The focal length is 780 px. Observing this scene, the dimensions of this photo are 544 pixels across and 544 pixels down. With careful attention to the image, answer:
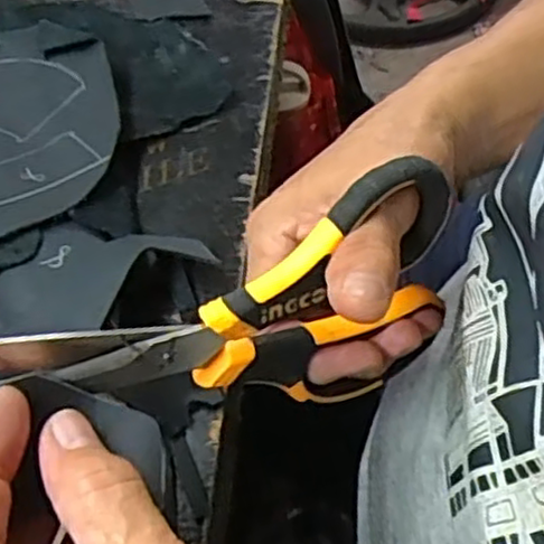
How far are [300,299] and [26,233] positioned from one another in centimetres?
12.9

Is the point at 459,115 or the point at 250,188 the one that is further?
the point at 250,188

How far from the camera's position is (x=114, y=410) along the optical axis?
22.9cm

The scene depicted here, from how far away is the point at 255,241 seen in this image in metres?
0.290

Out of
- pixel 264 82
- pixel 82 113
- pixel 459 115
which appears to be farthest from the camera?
pixel 264 82

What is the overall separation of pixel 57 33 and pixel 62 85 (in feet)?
0.107

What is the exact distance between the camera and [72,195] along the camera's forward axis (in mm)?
338

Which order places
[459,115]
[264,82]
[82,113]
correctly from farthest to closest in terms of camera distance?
1. [264,82]
2. [82,113]
3. [459,115]

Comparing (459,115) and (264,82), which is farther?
(264,82)

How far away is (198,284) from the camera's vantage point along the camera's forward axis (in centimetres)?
33.2

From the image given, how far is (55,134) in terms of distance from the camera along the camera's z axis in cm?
35.8

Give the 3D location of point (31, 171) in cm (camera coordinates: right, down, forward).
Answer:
(-10.7, -4.5, 34.6)

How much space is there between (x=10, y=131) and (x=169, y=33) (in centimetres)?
10.8

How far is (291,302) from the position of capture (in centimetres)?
25.4

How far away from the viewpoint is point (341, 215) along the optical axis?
248mm

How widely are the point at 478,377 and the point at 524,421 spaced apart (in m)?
0.027

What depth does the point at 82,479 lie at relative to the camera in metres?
0.196

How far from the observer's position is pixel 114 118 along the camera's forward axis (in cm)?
35.9

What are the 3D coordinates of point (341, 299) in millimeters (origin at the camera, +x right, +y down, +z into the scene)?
(20, 8, 228)

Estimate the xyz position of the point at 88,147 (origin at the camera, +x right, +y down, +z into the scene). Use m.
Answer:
(-0.083, -0.057, 0.351)

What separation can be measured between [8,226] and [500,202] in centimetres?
19.5

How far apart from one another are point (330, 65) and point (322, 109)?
79 millimetres
